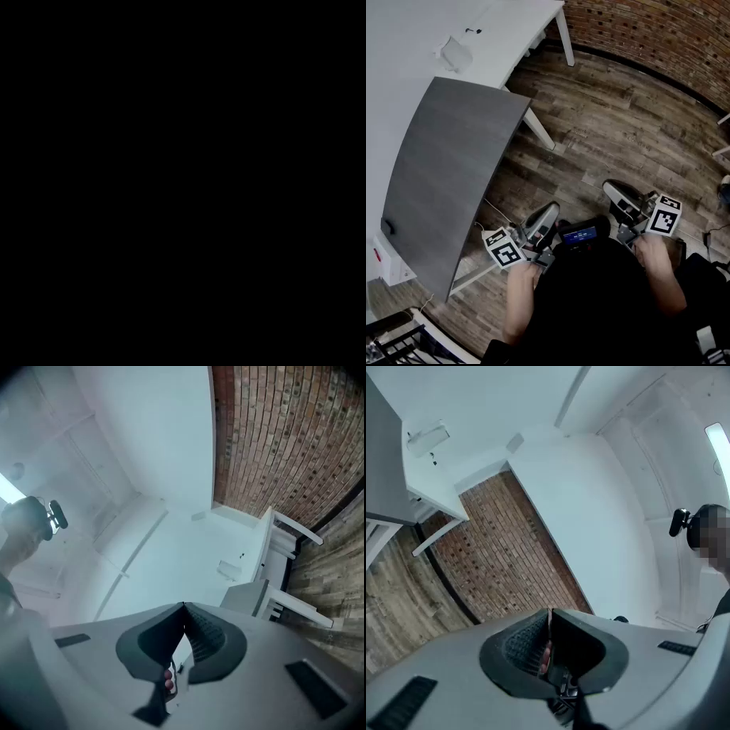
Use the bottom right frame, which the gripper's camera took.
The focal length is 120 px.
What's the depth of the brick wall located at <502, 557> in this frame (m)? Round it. Approximately 1.2m
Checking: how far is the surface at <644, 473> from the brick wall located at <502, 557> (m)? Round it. Approximately 2.1m
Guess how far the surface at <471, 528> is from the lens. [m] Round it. Approximately 1.1m
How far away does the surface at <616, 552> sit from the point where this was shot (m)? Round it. Approximately 1.5m
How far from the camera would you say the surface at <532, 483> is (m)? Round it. Approximately 1.2m
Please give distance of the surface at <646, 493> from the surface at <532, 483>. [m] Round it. Approximately 1.6m
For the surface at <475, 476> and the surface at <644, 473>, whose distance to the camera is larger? The surface at <644, 473>
